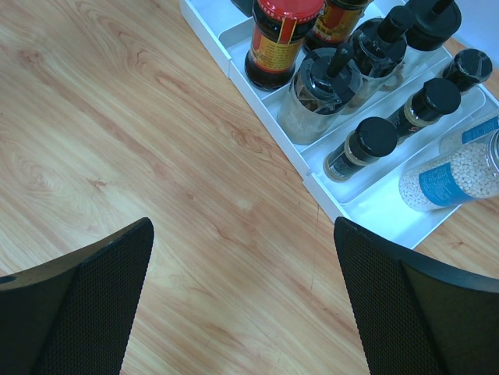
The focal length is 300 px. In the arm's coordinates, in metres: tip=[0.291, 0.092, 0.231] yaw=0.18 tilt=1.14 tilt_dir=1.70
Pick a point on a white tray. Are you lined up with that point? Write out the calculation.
White tray: pixel (369, 199)
Spot straight below the gripper: (224, 252)
Gap right in the picture ~ 0.184 m
Gap up in the picture ~ 0.066 m
Picture right, in the arm's axes = (cos(yaw), sin(yaw)) = (cos(0.18), sin(0.18)) = (0.984, 0.179)
Picture up, in the arm's axes = (-sin(yaw), cos(yaw)) = (-0.179, 0.984)
Move = gap right * picture right + gap up * picture up = 0.184 * (0.984, 0.179) + 0.066 * (-0.179, 0.984) = (0.169, 0.098) m
Target = tip + move = (0.291, 0.092) + (0.169, 0.098) = (0.460, 0.190) m
Distance to move = sqrt(0.169**2 + 0.098**2) = 0.195 m
Lined up (within 0.02 m)? 0.195 >= 0.02, so no
